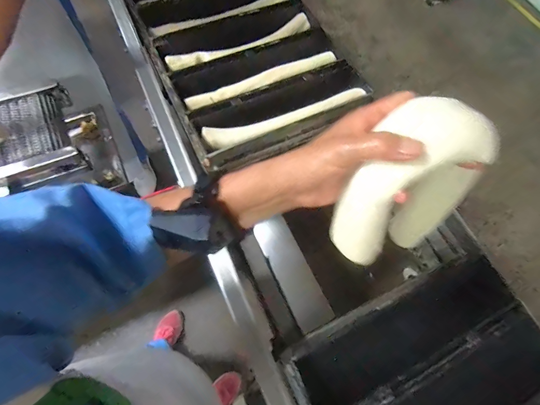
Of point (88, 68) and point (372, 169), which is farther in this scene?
point (88, 68)

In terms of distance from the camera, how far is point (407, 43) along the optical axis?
7.072 ft

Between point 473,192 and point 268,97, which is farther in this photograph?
point 473,192

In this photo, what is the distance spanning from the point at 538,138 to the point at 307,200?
2.24 metres

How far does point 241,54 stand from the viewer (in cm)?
66.4

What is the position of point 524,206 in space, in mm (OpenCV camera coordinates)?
(1437, 25, 1698)

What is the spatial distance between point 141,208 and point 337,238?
0.18m

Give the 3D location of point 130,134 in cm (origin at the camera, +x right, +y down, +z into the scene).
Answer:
(-49.8, -24.3, 107.1)

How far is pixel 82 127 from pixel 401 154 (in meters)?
0.89

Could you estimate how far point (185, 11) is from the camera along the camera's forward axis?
2.393ft

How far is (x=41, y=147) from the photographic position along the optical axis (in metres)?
0.67

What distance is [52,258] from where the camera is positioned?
21.9 centimetres

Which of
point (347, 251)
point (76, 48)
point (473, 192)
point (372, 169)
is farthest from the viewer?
point (473, 192)

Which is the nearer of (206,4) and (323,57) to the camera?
(323,57)

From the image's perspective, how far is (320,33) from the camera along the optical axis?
72.3 cm

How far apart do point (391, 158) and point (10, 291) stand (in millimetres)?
269

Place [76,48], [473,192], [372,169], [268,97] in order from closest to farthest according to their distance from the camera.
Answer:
[372,169] → [268,97] → [76,48] → [473,192]

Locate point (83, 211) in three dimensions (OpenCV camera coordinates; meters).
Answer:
(-0.150, 0.007, 0.242)

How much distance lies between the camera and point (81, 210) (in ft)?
0.79

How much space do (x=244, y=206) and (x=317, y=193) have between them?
0.07m

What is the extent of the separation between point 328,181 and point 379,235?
0.07 meters

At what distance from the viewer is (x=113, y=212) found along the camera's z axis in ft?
0.84

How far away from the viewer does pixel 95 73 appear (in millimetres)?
833
